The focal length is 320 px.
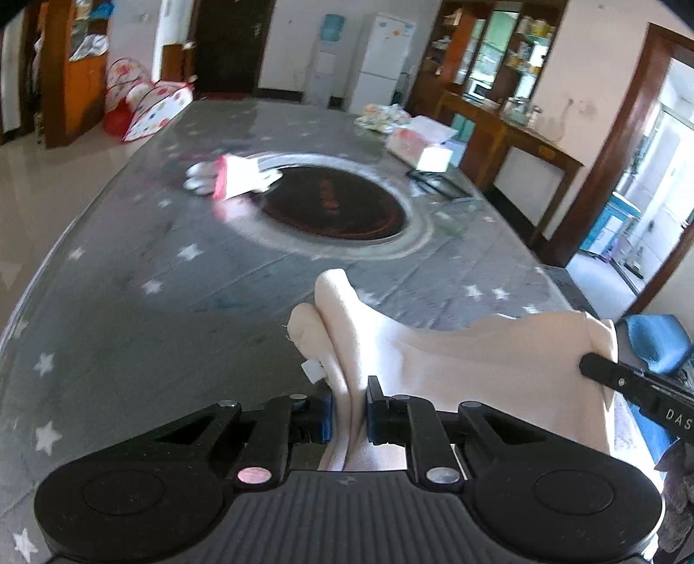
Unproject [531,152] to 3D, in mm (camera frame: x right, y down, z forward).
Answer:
(1046, -878, 1490)

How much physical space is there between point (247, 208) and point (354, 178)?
214mm

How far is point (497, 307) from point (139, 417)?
37.4 centimetres

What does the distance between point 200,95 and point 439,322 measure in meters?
4.381

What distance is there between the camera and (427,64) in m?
3.297

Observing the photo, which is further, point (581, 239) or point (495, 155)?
point (581, 239)

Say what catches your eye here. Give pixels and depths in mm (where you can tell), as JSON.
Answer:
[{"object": "cream garment", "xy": [477, 360]}, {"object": "star-patterned table", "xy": [129, 269], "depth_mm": 261}]

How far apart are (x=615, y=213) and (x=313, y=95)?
365.8 cm

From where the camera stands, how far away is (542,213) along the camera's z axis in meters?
1.997

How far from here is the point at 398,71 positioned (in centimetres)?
311.3

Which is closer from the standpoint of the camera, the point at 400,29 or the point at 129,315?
the point at 129,315

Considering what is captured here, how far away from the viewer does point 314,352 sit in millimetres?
143

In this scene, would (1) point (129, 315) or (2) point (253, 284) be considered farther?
(2) point (253, 284)

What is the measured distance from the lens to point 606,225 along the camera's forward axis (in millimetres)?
2137

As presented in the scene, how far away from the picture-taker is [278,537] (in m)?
0.043

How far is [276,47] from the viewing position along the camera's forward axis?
3.022m

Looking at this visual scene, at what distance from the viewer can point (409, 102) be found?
3.660 m

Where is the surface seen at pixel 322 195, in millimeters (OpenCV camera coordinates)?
(-39, -156, 443)
